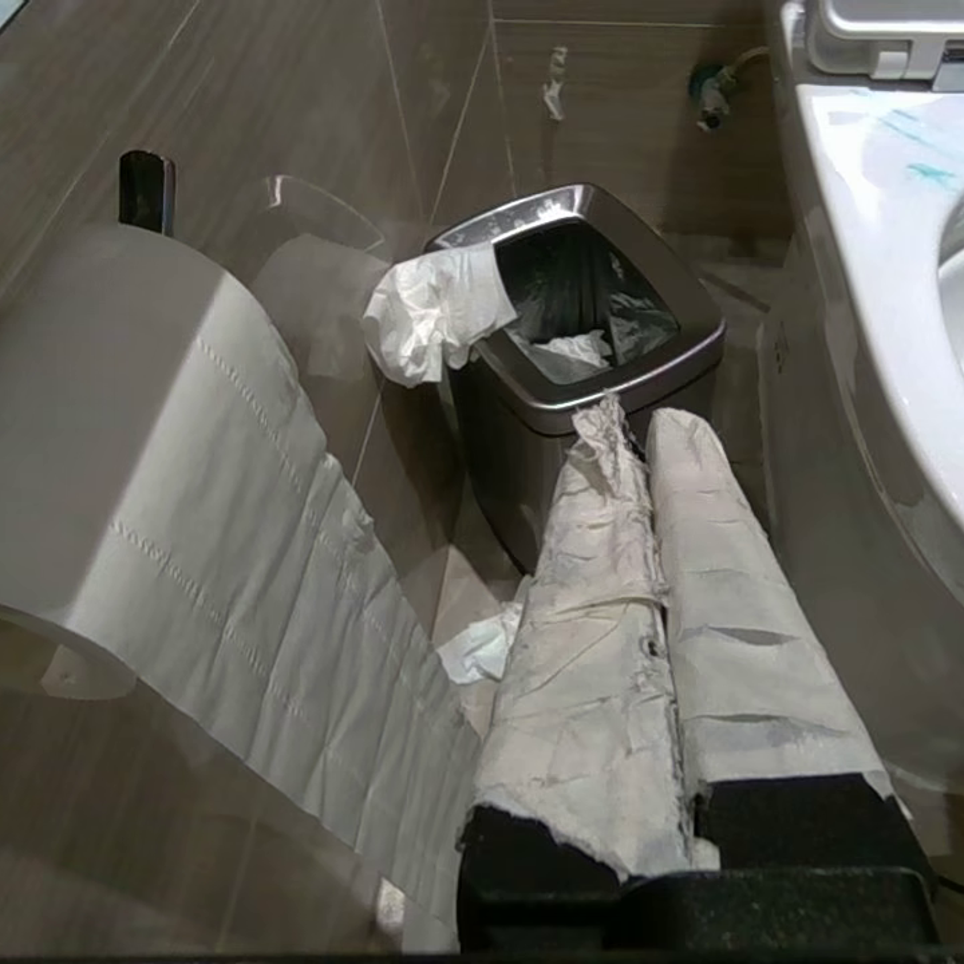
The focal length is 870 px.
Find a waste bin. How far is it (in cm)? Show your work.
Position in the image: (613, 330)
Endpoints: (459, 425), (666, 245)
Size in the image = √((666 - 459)² + (425 - 245)²) = 274 px
Real size ≈ 21.9 cm
Depth = focal length × real size / size in the image = 870 × 21.9 / 274 = 69.5 cm
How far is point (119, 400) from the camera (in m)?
0.194
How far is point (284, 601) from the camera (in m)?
0.256
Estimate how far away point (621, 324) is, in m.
0.745
